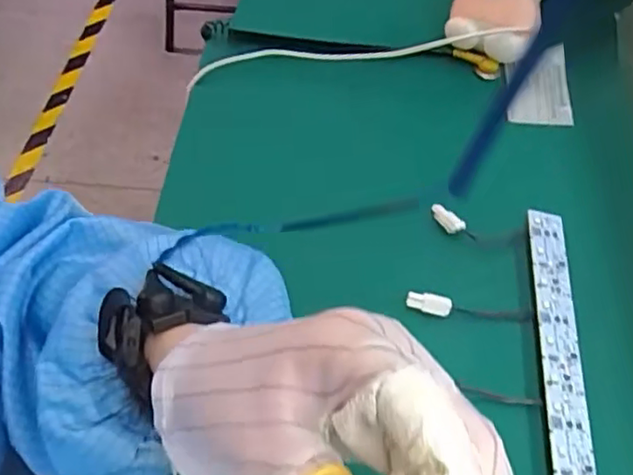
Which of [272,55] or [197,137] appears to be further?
[197,137]

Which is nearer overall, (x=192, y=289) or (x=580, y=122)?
(x=192, y=289)

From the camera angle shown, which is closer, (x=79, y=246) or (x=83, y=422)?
(x=83, y=422)

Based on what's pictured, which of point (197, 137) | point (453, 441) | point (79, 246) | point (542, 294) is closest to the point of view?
point (453, 441)

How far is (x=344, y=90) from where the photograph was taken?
57.2 centimetres

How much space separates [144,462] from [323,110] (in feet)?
1.31

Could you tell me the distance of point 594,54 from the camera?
1.734 ft

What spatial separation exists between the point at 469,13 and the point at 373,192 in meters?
0.21

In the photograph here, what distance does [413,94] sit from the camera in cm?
58.3

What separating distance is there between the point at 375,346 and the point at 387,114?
44.6cm

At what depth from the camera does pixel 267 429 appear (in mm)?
191

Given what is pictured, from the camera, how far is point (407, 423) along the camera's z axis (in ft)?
0.55

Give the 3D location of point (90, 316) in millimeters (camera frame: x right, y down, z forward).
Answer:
(-99, 34, 283)

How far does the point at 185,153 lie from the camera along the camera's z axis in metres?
0.63

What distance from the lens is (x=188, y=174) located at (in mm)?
658

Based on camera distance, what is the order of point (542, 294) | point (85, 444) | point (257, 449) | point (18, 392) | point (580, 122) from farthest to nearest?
point (580, 122) > point (542, 294) > point (18, 392) > point (85, 444) > point (257, 449)

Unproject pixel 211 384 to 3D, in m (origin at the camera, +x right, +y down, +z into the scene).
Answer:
(-0.035, 0.049, 0.216)

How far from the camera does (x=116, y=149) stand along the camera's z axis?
1599 millimetres

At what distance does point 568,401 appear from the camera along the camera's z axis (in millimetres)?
355

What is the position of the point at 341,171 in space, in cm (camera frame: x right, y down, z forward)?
(2.6, -6.8, 66.1)

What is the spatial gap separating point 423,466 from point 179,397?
0.10 metres

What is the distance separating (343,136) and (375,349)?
0.46 m

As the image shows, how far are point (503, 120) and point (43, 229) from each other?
356mm
